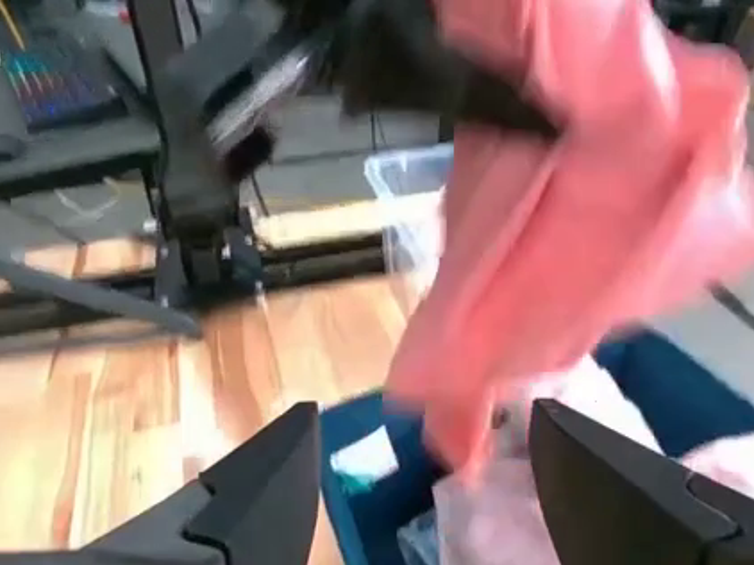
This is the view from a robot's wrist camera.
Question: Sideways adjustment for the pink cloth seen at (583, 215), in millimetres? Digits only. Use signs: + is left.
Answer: -62

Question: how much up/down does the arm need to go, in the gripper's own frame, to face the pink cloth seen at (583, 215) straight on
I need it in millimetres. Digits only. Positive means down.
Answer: -19

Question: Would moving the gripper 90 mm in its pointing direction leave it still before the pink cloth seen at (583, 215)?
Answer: yes

